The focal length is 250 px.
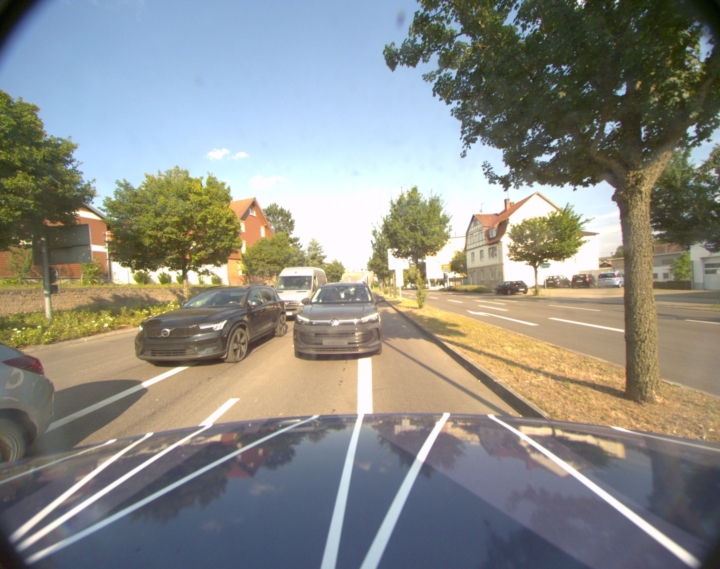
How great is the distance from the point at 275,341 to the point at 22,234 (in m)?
9.69

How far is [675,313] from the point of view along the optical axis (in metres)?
10.7

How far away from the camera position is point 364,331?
486 centimetres

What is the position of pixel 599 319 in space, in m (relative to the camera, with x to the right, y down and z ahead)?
(9.43, 1.25, 10.01)

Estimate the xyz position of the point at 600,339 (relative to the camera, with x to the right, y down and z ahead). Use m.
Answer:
(6.42, 1.39, 6.77)

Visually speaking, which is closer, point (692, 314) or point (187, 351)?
point (187, 351)

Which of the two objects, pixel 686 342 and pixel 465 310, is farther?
pixel 465 310

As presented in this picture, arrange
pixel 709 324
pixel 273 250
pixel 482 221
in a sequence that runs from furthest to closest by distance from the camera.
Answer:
pixel 482 221 > pixel 273 250 > pixel 709 324

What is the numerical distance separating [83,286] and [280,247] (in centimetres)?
1457

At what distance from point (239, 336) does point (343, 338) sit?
253 cm

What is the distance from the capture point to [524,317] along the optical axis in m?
11.0

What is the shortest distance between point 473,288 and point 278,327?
105ft

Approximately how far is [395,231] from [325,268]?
3898 centimetres

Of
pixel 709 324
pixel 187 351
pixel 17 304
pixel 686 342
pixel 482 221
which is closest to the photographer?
pixel 187 351

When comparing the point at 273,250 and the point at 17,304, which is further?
the point at 273,250

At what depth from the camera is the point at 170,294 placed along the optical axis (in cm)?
2205

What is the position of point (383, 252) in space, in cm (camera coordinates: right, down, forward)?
(207, -324, 2374)

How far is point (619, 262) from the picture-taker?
2122 inches

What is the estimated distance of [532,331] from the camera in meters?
8.07

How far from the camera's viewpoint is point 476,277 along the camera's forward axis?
4073 cm

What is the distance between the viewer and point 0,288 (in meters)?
14.5

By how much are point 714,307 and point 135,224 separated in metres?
26.9

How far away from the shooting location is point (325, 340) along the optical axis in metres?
4.66
